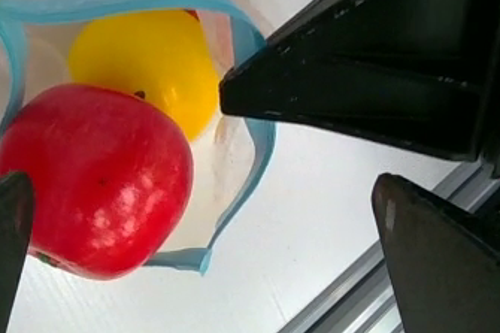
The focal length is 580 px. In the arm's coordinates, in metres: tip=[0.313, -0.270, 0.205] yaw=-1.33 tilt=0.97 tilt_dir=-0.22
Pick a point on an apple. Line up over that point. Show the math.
Apple: pixel (108, 162)
Where the gripper would land: (116, 162)
Gap right in the image ≈ -0.003 m
Gap up in the image ≈ 0.000 m
Image right, in the arm's axes = (cos(yaw), sin(yaw)) = (cos(-1.33), sin(-1.33)) = (0.238, -0.971)
Image up, in the arm's axes = (-sin(yaw), cos(yaw)) = (0.971, 0.238)
Move = gap right · image right + gap up · image up = -0.003 · (0.238, -0.971) + 0.000 · (0.971, 0.238) = (-0.001, 0.003) m
Target = tip + move = (0.313, -0.270) + (-0.001, 0.003) = (0.312, -0.267) m
Distance to move = √((-0.001)² + 0.003²) = 0.003 m
Lined up before the move (within 0.02 m)? 0.003 < 0.02, so yes
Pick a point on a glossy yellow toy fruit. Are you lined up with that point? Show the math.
Glossy yellow toy fruit: pixel (147, 54)
Where the gripper would land: (116, 162)
Gap right in the image ≈ 0.035 m
Gap up in the image ≈ 0.040 m
Image right, in the arm's axes = (cos(yaw), sin(yaw)) = (cos(-1.33), sin(-1.33)) = (0.238, -0.971)
Image up, in the arm's axes = (-sin(yaw), cos(yaw)) = (0.971, 0.238)
Move = gap right · image right + gap up · image up = 0.035 · (0.238, -0.971) + 0.040 · (0.971, 0.238) = (0.047, -0.024) m
Target = tip + move = (0.313, -0.270) + (0.047, -0.024) = (0.360, -0.294) m
Distance to move = √(0.047² + (-0.024)²) = 0.053 m
Lined up (within 0.02 m)? 0.053 ≥ 0.02, so no
